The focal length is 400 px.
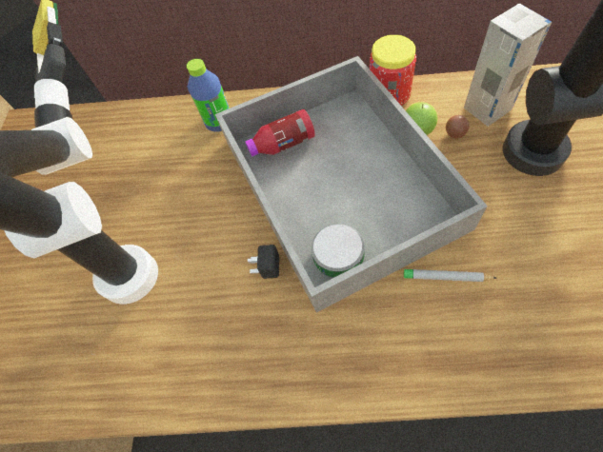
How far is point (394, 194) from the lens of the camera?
0.706 metres

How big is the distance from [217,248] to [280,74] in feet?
2.510

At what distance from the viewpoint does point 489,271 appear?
617 mm

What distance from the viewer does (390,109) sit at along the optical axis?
2.418 ft

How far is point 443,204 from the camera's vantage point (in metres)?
0.684

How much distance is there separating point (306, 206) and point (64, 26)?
91.3 centimetres

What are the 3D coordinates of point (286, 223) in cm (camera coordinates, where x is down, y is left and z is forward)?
(-0.4, 2.6, 70.4)

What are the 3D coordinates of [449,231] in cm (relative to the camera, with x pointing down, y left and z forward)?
(0.9, -22.8, 60.4)

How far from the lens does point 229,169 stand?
0.782 metres

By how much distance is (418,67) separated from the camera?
1.235 m

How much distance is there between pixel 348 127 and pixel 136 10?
70.3 centimetres

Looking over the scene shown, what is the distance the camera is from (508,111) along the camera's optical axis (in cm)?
76.8

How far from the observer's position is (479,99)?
2.426 feet

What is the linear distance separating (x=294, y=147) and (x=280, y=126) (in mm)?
58

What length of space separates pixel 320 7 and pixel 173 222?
72.2 centimetres

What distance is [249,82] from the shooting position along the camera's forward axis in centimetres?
129.1

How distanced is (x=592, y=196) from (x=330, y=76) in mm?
521

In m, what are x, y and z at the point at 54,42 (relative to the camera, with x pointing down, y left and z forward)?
(-0.321, 0.430, 0.744)
